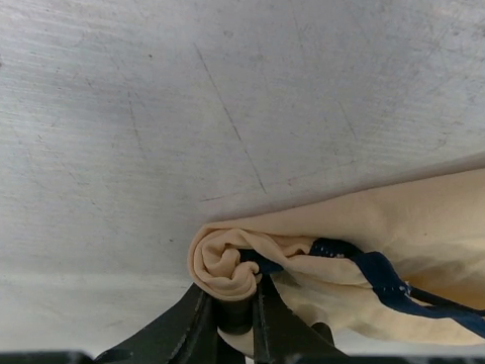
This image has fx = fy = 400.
camera range to the small tan soft-cloth underwear:
12.5 cm
L/R offset to the small tan soft-cloth underwear:
Right: 7.6 cm
